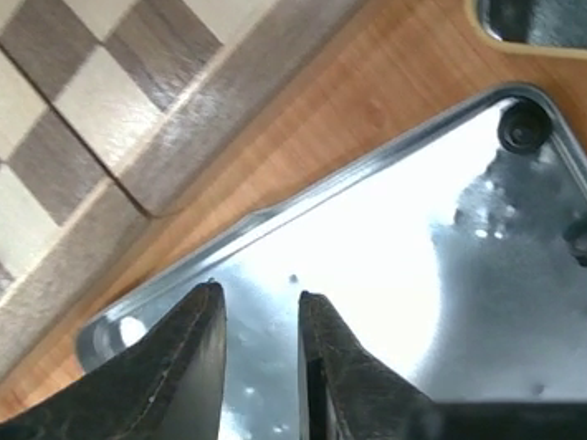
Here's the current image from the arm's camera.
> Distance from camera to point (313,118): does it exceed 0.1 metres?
yes
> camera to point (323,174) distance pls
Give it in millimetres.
238 millimetres.
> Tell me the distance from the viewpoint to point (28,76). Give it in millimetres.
About 237 millimetres.
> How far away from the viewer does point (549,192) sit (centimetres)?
21.5 centimetres or so.
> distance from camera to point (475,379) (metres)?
I'd estimate 0.235 metres.
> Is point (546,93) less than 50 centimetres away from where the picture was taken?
yes
